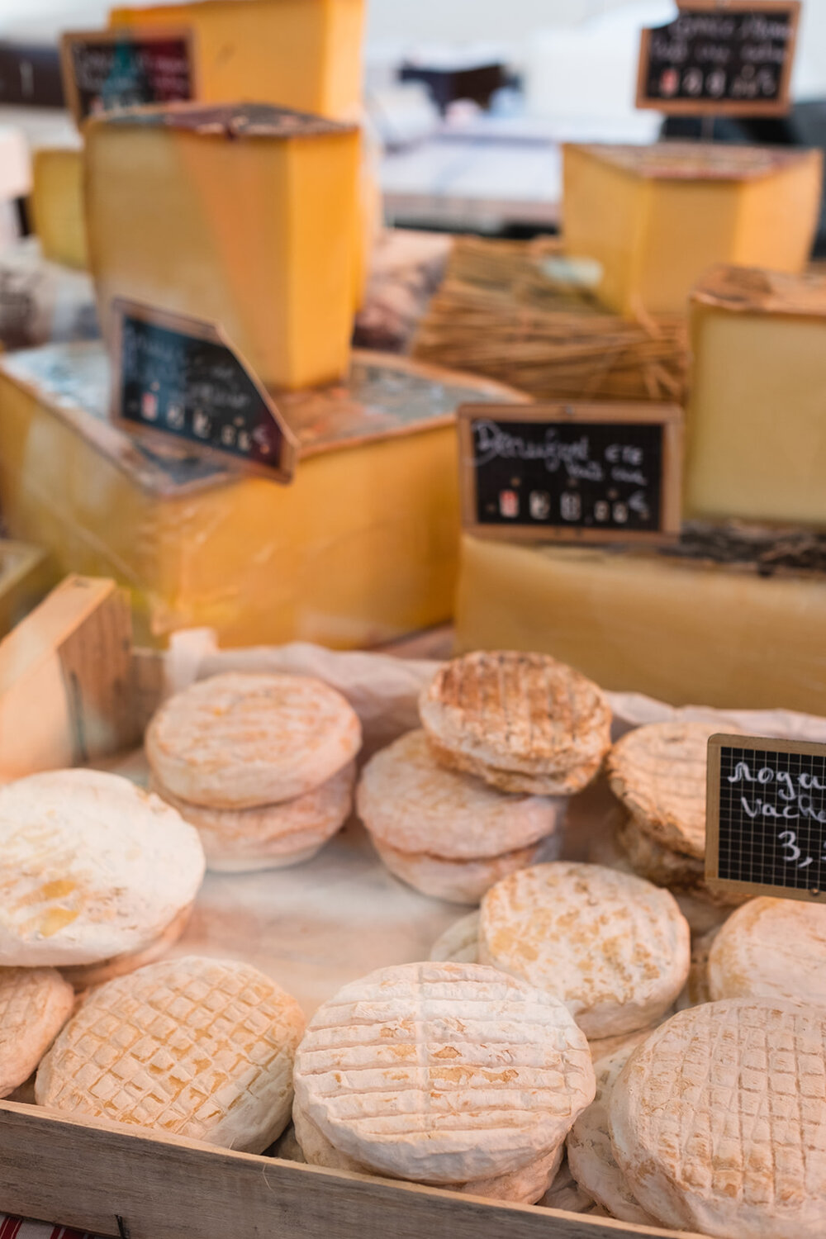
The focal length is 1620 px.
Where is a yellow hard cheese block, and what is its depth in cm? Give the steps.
Location: (232, 228)
Edges: (91, 121), (351, 322)
Span in pixels = sqrt((351 - 91)**2 + (322 - 121)**2) = 329 px
Physical span ~ 18.1 cm
Depth = focal length * physical span / span in pixels = 1620 * 18.1 / 329 = 89.1 cm
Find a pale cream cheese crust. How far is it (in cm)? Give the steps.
Location: (443, 1072)
Edges: (295, 1070), (592, 1077)
Span in pixels = sqrt((592 - 295)**2 + (1077 - 1070)**2) = 297 px
Physical span ~ 11.3 cm
Depth = focal length * physical span / span in pixels = 1620 * 11.3 / 297 = 61.6 cm
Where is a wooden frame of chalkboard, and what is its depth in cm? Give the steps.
Location: (581, 421)
Edges: (459, 476), (680, 468)
Span in pixels = sqrt((680 - 459)**2 + (476 - 468)**2) = 221 px
Physical span ~ 11.0 cm
Depth = focal length * physical span / span in pixels = 1620 * 11.0 / 221 = 80.6 cm
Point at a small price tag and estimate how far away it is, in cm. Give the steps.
Location: (572, 471)
Edges: (461, 468), (679, 473)
Span in pixels = sqrt((679 - 461)**2 + (473 - 468)**2) = 218 px
Physical span ~ 10.9 cm
Depth = focal length * physical span / span in pixels = 1620 * 10.9 / 218 = 81.0 cm
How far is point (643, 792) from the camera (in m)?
0.738
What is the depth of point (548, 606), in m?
0.845
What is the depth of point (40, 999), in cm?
67.1
